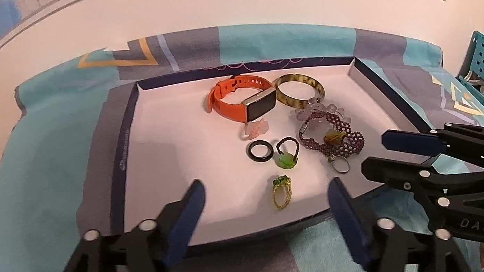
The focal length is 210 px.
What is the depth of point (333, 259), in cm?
12.4
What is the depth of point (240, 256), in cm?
12.4
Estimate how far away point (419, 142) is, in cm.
14.2
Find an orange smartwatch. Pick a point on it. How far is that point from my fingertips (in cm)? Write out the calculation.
Where the fingertips would meet: pixel (265, 182), depth ≈ 13.1 cm
Orange smartwatch: pixel (259, 104), depth ≈ 20.7 cm
Forward = object depth - fingertip depth = 20.7 - 13.1 = 7.6 cm
Right of the fingertips ≈ -0.6 cm
Down from the fingertips ≈ -5.7 cm
Straight-line distance = sqrt(forward^2 + right^2 + down^2) = sqrt(7.6^2 + (-0.6)^2 + (-5.7)^2) = 9.5 cm
